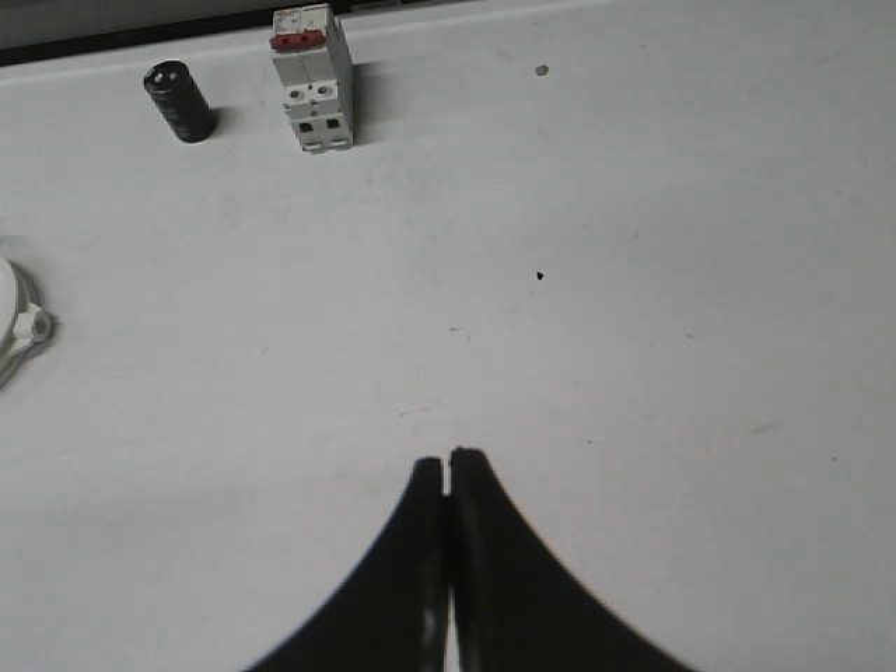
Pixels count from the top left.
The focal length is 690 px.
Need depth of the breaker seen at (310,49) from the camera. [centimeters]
41.5 cm
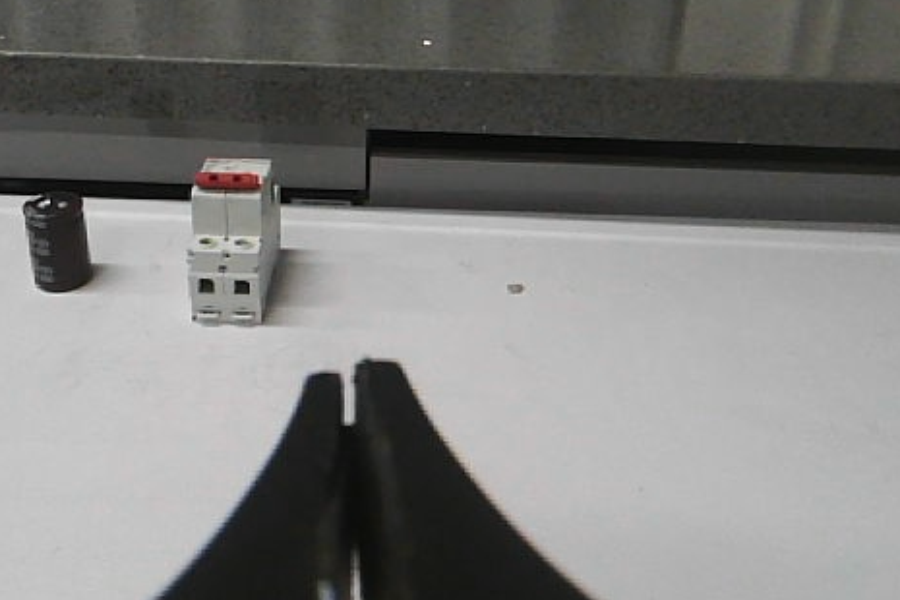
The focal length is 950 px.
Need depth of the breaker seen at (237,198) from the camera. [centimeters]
46.4 cm
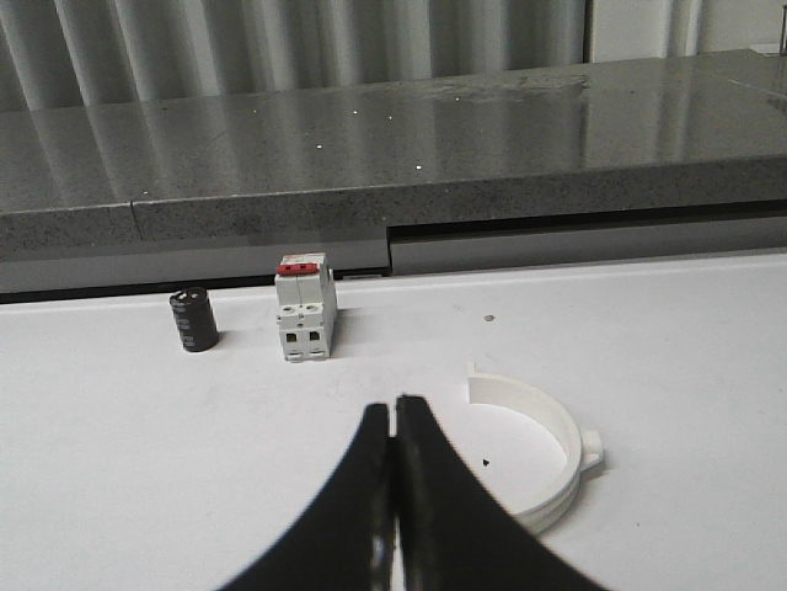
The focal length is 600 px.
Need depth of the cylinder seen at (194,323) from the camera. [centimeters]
49.2 cm
